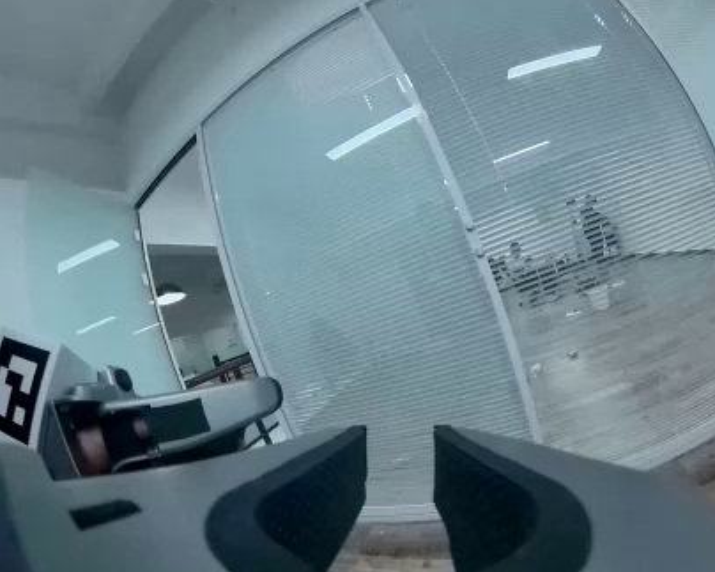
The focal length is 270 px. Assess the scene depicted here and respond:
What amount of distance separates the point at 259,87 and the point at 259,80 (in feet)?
0.178

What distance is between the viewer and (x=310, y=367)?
4.185 feet

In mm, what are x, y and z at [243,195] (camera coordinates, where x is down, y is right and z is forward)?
(-488, -624, 1394)

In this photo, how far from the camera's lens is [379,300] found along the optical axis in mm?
1108

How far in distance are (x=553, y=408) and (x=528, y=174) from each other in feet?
3.016

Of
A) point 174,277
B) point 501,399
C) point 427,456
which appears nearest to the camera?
point 501,399

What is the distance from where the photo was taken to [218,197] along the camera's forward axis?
1479 millimetres

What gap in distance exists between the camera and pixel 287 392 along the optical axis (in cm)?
135.2

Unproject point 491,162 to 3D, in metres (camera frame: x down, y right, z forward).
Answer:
(-0.482, 0.496, 0.893)

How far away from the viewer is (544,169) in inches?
31.87

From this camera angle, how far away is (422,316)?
1.039m

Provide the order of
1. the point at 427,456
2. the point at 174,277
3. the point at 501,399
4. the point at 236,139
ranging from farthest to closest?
the point at 174,277
the point at 236,139
the point at 427,456
the point at 501,399

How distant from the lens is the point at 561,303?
805 mm

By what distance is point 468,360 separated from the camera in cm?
96.7

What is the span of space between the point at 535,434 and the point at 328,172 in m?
1.436

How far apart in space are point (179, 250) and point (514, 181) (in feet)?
9.911

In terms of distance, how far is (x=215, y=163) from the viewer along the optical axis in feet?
4.894

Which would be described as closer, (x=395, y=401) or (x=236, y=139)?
(x=395, y=401)

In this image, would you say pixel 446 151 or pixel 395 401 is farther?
pixel 395 401

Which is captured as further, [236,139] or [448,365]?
[236,139]

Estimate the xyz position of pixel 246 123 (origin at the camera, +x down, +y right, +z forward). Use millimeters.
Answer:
(-922, -646, 1378)

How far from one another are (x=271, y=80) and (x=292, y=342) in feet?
4.726

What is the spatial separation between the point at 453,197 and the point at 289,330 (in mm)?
966
